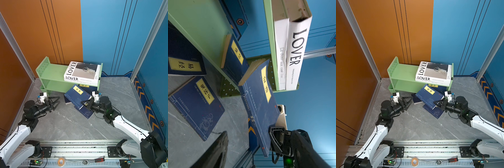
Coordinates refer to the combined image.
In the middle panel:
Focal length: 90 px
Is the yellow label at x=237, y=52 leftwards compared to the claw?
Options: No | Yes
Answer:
Yes
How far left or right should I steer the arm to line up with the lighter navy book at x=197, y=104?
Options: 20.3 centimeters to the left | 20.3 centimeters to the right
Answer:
20.3 centimeters to the left
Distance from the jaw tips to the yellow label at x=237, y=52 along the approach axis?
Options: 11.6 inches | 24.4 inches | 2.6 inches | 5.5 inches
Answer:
11.6 inches
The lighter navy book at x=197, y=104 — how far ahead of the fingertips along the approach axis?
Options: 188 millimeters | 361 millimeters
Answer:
188 millimeters
